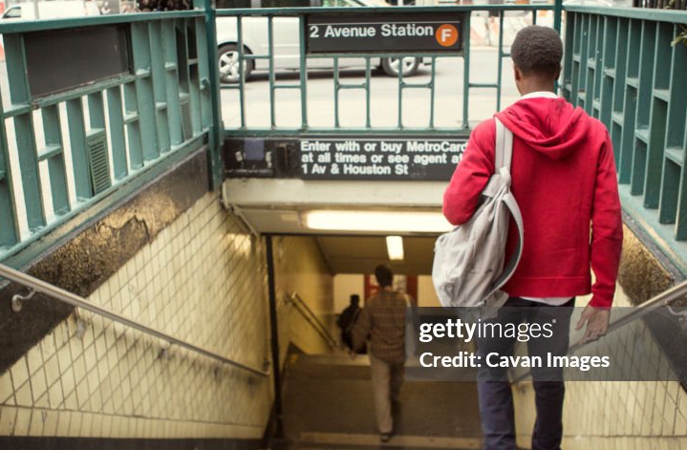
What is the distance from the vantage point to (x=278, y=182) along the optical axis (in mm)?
6184

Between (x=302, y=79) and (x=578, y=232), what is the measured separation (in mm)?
3236

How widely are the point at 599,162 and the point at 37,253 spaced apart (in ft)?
7.59

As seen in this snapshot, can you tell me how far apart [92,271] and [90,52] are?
1.12m

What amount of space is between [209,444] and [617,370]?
3514 mm

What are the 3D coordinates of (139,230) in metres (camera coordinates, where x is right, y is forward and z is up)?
(-1.18, 4.37, -0.03)

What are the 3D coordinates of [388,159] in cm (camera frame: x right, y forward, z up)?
(34, 590, 50)

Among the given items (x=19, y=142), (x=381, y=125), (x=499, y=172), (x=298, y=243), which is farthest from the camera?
(x=298, y=243)

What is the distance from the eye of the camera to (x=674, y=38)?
11.5 feet

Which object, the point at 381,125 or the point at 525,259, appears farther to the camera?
the point at 381,125

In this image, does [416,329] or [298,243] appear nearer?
[416,329]

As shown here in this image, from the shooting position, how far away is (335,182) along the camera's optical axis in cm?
610

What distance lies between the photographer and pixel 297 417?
973cm

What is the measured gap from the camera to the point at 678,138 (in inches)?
142

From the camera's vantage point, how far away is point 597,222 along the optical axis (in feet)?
8.95

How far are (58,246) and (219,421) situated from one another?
374cm

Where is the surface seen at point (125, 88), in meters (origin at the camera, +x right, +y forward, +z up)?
(-1.29, 4.48, 0.81)

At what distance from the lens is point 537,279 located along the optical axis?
2818 mm

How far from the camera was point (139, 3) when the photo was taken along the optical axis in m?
5.84

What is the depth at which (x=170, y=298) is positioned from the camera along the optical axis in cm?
517

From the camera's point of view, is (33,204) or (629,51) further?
(629,51)

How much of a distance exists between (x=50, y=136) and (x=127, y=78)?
86 cm

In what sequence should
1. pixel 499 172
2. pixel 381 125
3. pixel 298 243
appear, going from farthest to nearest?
pixel 298 243
pixel 381 125
pixel 499 172
